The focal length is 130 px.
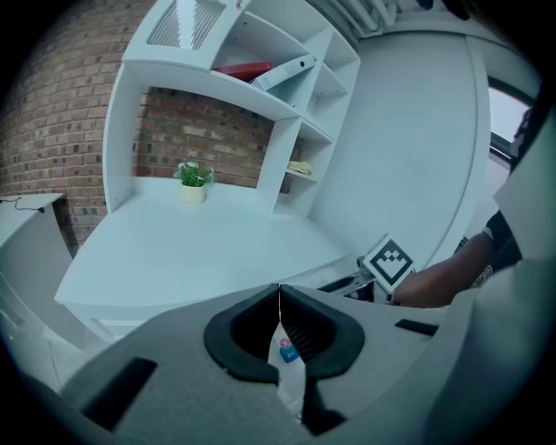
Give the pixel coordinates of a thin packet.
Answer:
[292, 381]

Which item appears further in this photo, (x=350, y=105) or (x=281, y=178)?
(x=350, y=105)

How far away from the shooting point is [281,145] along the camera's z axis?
24.36 inches

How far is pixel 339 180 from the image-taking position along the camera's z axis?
0.987 m

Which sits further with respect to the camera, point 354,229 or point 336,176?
point 336,176

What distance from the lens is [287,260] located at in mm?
420

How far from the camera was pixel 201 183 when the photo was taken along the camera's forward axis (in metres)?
0.570

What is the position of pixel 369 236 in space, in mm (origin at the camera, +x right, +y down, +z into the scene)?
(634, 116, 794)

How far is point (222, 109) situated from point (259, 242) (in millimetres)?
717

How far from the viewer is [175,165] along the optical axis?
1.886 ft

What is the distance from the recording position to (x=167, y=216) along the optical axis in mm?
404

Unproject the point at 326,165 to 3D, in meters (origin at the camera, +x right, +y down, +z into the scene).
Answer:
(0.292, -0.327, 0.729)

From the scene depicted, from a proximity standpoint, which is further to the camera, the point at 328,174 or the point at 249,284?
the point at 328,174

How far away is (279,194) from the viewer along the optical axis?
0.929 m

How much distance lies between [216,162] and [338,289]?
81.1 cm

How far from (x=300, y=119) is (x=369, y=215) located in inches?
29.09

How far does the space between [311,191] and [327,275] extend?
1.640 ft

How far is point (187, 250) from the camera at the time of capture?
31.4 cm
